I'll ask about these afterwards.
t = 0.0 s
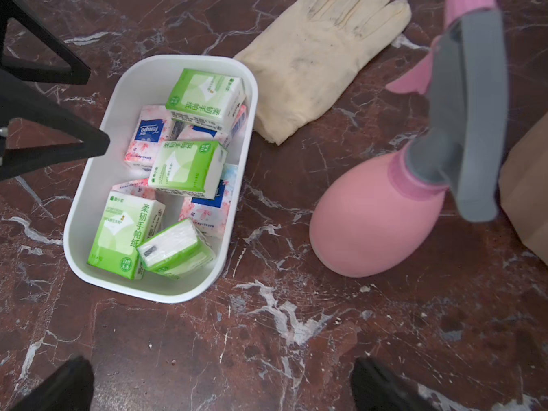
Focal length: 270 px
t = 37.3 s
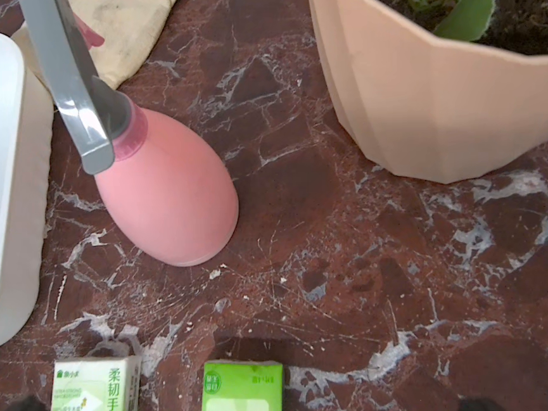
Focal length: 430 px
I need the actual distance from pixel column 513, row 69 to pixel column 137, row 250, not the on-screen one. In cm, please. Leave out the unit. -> 28.3
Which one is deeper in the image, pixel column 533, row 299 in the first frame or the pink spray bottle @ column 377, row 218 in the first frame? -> pixel column 533, row 299 in the first frame
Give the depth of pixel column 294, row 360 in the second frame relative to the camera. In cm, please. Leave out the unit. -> 30.9
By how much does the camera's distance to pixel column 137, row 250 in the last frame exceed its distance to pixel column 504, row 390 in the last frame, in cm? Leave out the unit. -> 5.0
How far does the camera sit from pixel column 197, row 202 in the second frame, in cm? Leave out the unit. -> 26.4
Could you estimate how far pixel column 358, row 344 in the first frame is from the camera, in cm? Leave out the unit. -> 27.5
